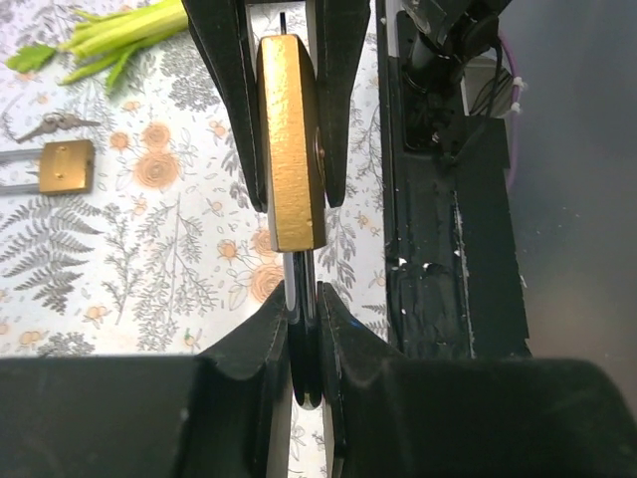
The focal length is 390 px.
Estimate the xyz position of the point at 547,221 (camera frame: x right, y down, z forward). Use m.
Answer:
(0.245, -0.022, 0.400)

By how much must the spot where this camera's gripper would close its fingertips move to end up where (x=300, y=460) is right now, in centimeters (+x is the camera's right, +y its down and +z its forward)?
(-0.7, 16.1, 17.0)

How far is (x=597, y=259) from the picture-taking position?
0.388 meters

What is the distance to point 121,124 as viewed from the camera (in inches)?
16.53

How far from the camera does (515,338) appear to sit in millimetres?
358

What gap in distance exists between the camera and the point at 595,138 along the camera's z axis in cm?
43.7

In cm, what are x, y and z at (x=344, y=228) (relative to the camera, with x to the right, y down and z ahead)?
(3.4, -1.4, 38.8)

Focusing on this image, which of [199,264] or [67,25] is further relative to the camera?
[67,25]

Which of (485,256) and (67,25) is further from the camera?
(67,25)

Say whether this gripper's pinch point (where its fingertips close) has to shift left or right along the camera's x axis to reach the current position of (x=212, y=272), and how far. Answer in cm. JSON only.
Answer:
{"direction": "left", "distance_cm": 9.1}

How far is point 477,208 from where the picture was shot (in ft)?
1.310

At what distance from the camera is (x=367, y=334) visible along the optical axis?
0.093 m

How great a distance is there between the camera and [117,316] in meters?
0.353

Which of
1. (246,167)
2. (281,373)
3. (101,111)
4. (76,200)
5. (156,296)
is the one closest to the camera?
(281,373)

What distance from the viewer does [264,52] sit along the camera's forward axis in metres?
0.092

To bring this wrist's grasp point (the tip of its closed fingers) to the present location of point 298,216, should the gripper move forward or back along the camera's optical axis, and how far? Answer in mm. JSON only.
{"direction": "back", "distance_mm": 59}

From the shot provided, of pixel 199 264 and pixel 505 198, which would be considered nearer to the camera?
pixel 199 264

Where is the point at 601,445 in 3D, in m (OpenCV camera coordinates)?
(0.023, 0.016, 0.030)

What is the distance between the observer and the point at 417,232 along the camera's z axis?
0.392 meters

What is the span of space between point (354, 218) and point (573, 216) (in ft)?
0.757

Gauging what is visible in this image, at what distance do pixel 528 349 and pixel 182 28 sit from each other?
0.507 meters

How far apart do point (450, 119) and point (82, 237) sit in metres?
0.401

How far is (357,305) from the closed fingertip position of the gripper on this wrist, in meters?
0.223

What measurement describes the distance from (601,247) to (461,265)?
15.0 centimetres

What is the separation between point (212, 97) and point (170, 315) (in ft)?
0.797

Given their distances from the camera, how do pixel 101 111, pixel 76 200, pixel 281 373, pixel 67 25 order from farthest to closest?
pixel 67 25, pixel 101 111, pixel 76 200, pixel 281 373

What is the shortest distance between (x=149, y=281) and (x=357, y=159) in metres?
0.241
